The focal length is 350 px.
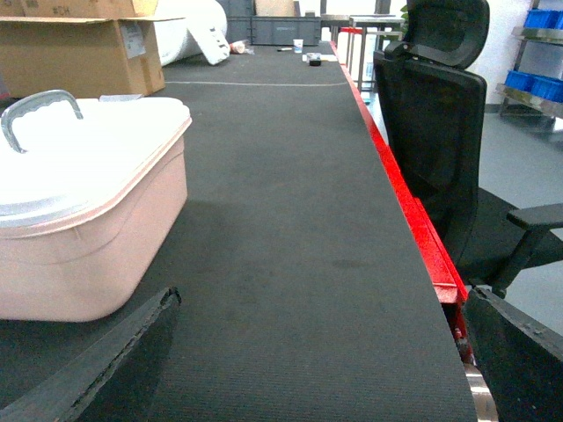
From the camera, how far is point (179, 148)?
48.3cm

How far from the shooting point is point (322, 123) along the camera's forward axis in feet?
3.207

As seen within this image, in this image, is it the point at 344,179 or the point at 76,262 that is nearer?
the point at 76,262

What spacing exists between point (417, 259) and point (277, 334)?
0.216m

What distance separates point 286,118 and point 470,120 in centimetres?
48.4

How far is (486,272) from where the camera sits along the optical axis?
41.49 inches

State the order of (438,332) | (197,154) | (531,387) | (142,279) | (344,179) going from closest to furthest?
(531,387)
(438,332)
(142,279)
(344,179)
(197,154)

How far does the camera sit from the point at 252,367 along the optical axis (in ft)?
1.075

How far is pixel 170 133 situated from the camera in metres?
0.429

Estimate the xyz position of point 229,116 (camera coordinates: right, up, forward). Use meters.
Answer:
(-0.169, 0.302, 1.033)

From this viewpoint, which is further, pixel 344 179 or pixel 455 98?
pixel 455 98

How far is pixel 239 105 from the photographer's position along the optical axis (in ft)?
3.750

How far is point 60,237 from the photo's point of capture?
0.280 meters

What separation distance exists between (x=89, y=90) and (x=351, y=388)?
124.3cm

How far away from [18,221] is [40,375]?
0.515 feet

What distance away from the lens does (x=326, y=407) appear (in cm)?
29.8

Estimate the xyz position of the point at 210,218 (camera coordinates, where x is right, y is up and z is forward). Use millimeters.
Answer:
(-117, 1, 545)

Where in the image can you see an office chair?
(440, 97)
